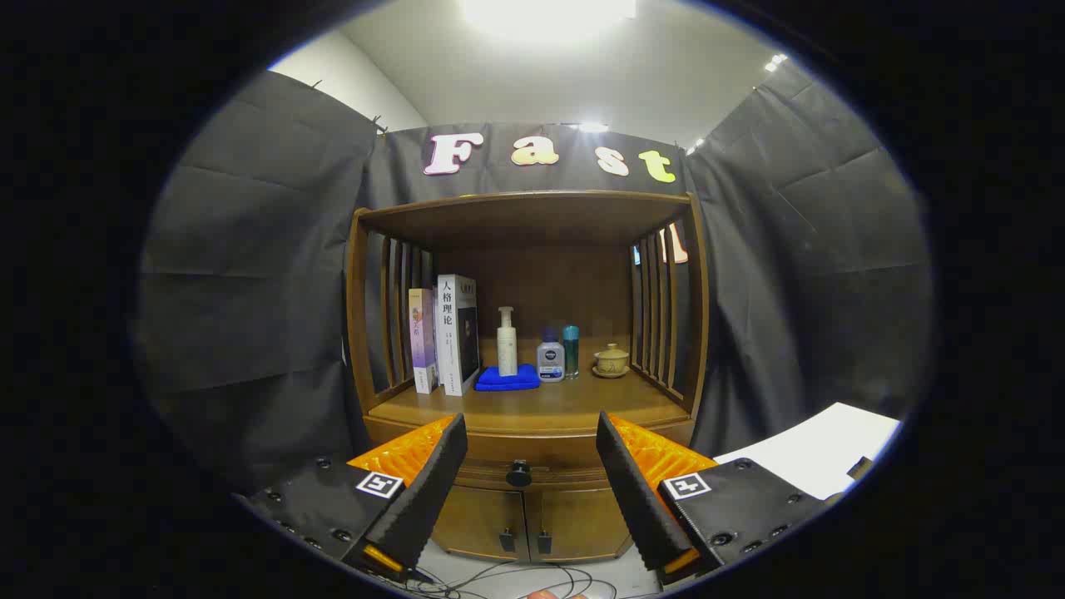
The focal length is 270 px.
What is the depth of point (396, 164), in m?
1.010
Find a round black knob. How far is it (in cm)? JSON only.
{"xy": [519, 477], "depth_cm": 30.7}
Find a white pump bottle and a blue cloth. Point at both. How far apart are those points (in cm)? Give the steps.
White pump bottle: pixel (504, 334), depth ≈ 60.5 cm
Blue cloth: pixel (522, 381), depth ≈ 55.0 cm
Offset across the image ≈ 11.7 cm
Depth offset = 60.5 − 55.0 = 5.5 cm
Total distance = √(offset across the image² + depth offset²) = √(11.7² + 5.5²) = 12.9 cm
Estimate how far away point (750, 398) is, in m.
0.752
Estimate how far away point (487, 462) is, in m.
0.344
